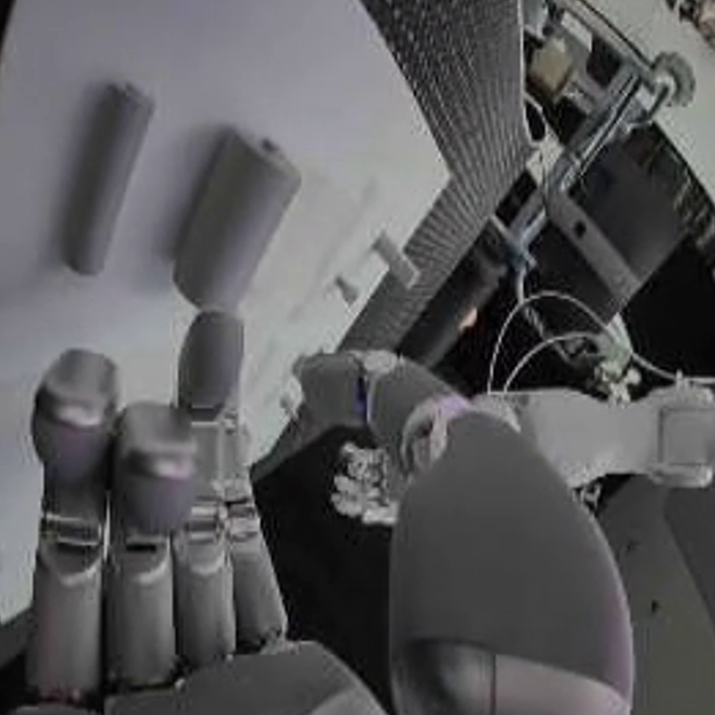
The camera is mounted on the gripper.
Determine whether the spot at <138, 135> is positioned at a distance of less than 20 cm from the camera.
yes
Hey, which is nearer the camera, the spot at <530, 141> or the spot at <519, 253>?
the spot at <530, 141>
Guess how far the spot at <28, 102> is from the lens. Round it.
7 cm
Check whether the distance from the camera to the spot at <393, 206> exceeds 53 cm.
no
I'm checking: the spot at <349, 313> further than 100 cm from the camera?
no
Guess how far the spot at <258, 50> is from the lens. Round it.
12 cm
